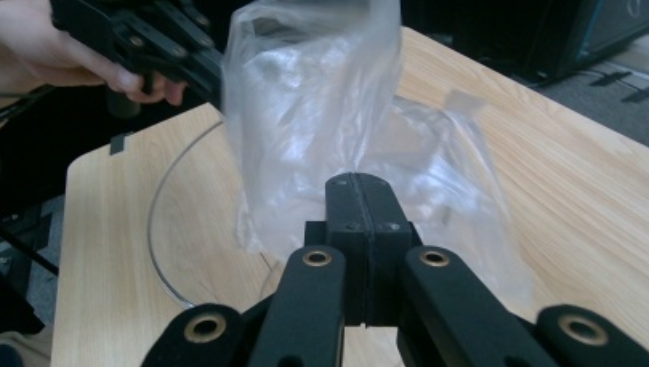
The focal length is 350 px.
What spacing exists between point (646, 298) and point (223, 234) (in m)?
0.368

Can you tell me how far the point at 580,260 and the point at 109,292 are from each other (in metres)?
0.435

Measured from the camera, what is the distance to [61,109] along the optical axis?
1.185 metres

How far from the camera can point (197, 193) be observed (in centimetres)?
42.3

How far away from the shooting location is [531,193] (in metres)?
0.339

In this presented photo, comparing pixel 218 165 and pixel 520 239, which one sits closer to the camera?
pixel 520 239

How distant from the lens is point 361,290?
8.2cm

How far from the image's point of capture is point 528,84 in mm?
1371

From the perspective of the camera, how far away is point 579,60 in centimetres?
131.7

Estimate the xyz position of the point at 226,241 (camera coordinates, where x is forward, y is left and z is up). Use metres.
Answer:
(0.365, 0.102, -0.060)

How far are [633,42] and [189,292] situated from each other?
199.1 centimetres

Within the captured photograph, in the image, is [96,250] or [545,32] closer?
[96,250]

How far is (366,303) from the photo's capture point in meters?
0.083

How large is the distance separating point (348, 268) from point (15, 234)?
1.746 m

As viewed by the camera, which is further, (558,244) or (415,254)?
(558,244)

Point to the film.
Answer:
[308, 124]

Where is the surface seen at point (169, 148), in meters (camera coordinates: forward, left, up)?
(0.498, 0.222, 0.051)

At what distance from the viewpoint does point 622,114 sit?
121.2 cm
